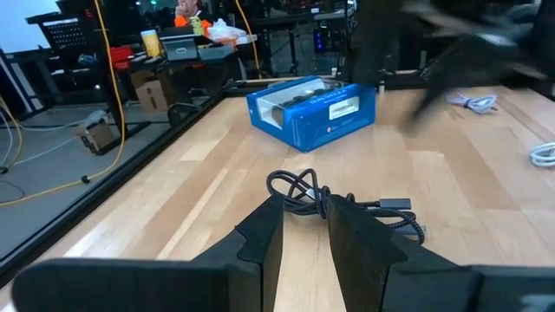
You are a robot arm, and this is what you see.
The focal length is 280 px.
distance camera to the spot at <439, 28>	20.9 cm
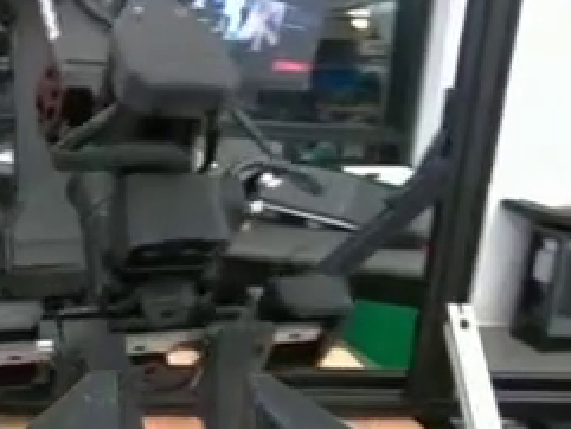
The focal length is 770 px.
distance camera to the spot at <524, 136>	352.3 cm
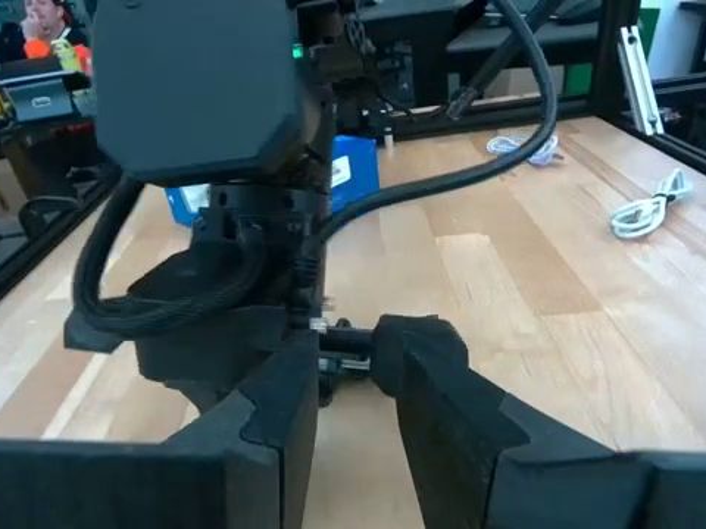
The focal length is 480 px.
distance camera to the spot at <321, 494>	24.5 cm
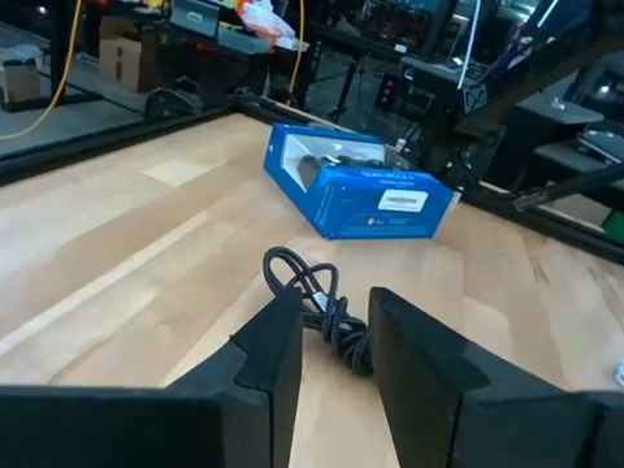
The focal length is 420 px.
distance camera to the spot at <118, 107>	315.1 cm
